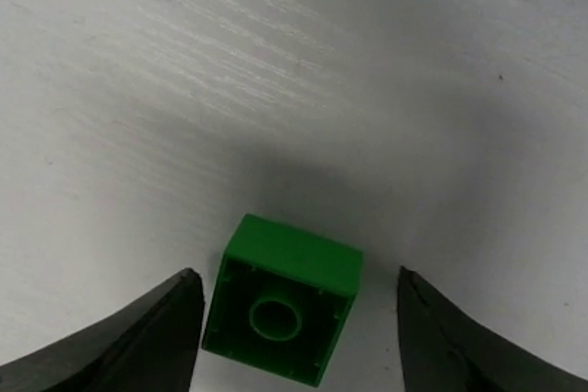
(1) How far are the pincers' tips from the small green brick?
Solution: 0.6 in
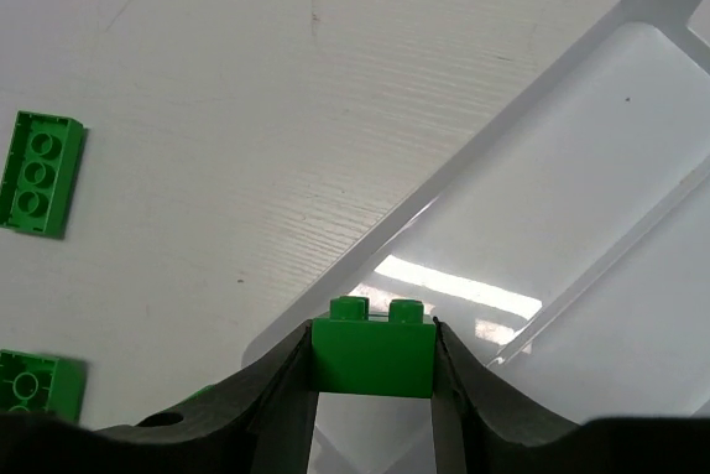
(2) How far are the pincers' tips from the small green brick seen at x=37, y=384?
Solution: 7.5 in
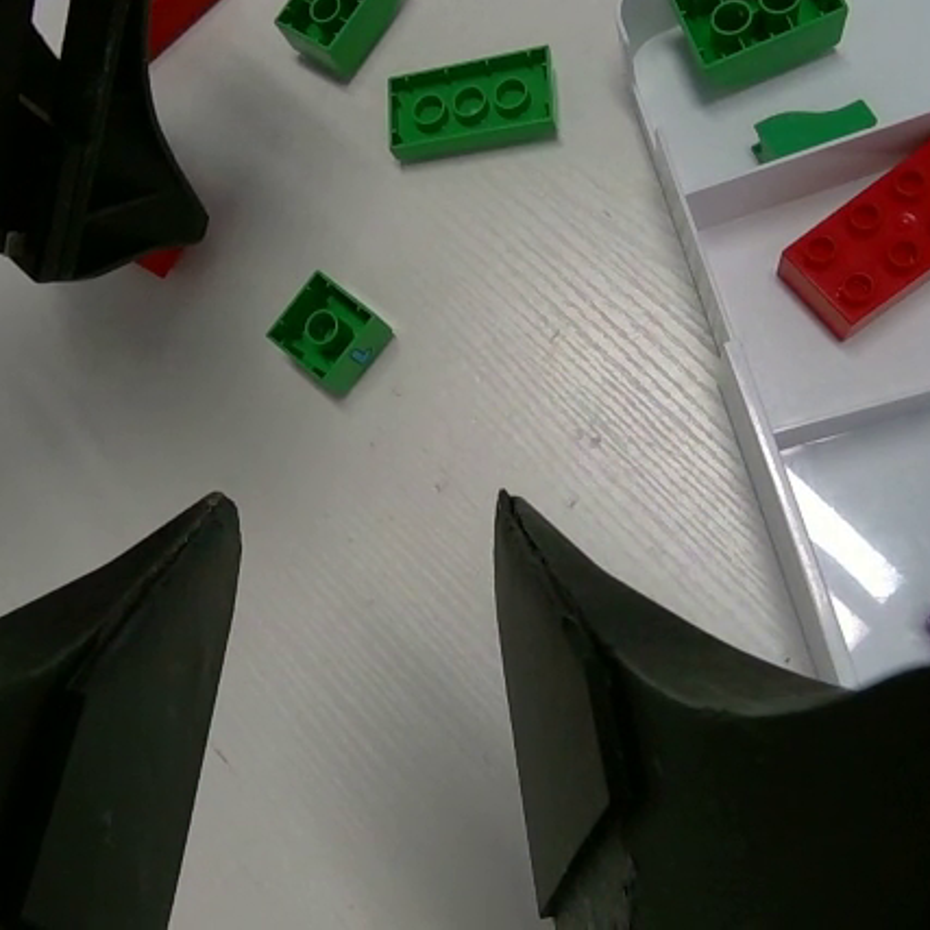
(3) How far are the pincers' tips from the small green brick seen at x=325, y=332?
Solution: 7.2 in
